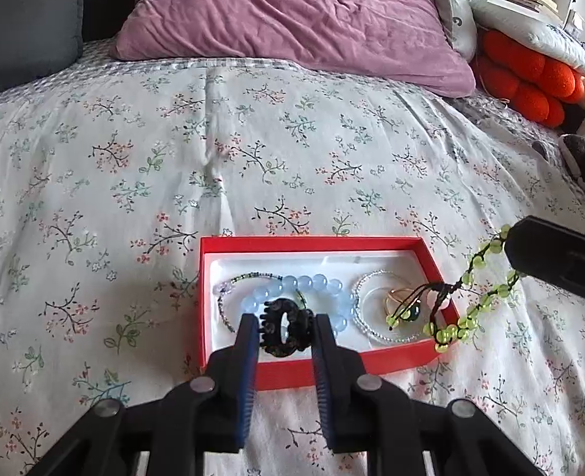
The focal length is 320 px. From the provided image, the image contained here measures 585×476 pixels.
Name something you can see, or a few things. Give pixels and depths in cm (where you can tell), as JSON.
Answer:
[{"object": "green bead bracelet", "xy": [470, 315]}, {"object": "pale blue bead bracelet", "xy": [322, 285]}, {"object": "thin dark bead strand", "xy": [246, 279]}, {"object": "red jewelry box", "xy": [215, 251], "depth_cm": 21.7}, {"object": "clear bead bracelet", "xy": [366, 285]}, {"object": "mauve pillow", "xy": [291, 1], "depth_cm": 49.5}]

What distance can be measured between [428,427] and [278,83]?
448mm

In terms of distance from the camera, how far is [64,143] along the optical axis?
0.299 metres

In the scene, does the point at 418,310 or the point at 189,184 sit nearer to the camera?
the point at 418,310

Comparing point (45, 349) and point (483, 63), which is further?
point (483, 63)

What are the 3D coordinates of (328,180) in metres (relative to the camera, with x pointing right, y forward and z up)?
(0.041, 0.350, 0.065)

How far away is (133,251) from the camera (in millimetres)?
246

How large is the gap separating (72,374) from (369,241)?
0.810 feet

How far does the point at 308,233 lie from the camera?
0.972 feet

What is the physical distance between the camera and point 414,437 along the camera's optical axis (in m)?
0.056

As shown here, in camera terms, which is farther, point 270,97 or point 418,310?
point 270,97

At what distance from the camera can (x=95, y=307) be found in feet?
0.676

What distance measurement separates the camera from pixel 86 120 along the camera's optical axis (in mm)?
319

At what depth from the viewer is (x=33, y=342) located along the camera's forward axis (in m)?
0.174

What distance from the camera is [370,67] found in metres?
0.570

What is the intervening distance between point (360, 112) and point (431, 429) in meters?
0.427

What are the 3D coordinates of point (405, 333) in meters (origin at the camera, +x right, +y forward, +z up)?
(0.082, 0.209, -0.068)

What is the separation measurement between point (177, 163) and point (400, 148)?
29.2 cm
